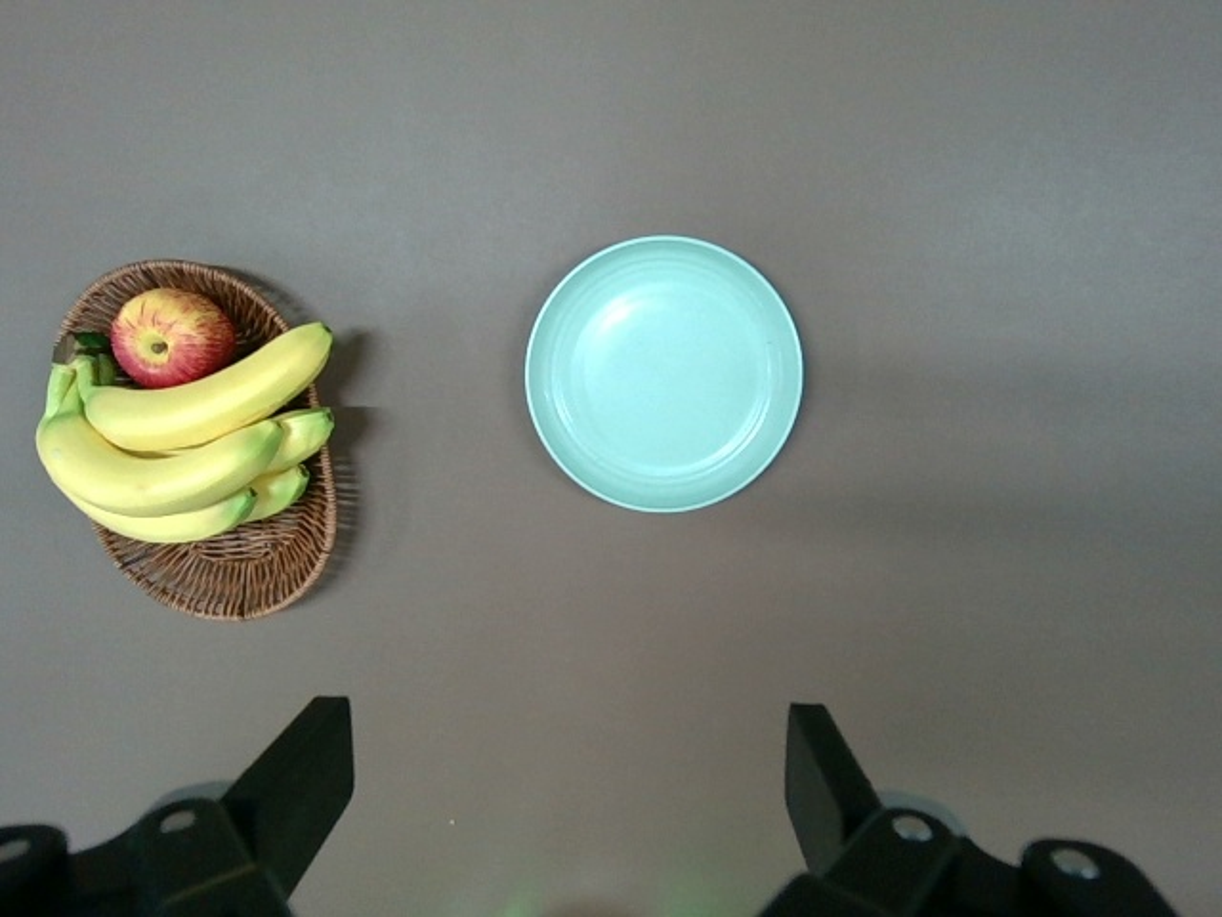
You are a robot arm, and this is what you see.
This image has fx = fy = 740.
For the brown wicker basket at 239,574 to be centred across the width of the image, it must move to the right.
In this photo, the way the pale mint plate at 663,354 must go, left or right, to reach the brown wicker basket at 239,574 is left.
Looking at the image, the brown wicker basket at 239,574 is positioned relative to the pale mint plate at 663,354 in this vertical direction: down.
